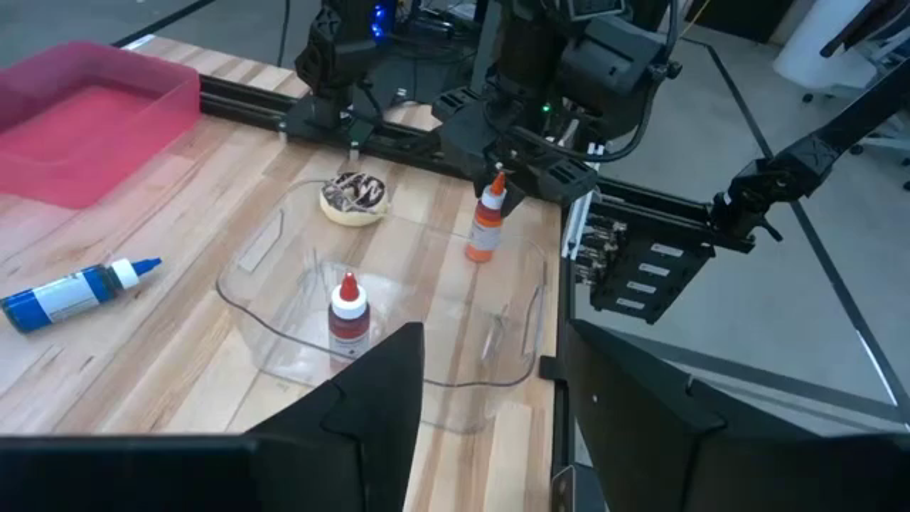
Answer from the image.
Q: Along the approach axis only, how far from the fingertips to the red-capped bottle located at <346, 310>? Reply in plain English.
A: That'd be 0.231 m.
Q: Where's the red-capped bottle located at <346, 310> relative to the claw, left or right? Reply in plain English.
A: Left, as far as I can tell.
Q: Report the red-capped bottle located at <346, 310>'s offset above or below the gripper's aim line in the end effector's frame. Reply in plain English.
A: You'd move 0.106 m down.
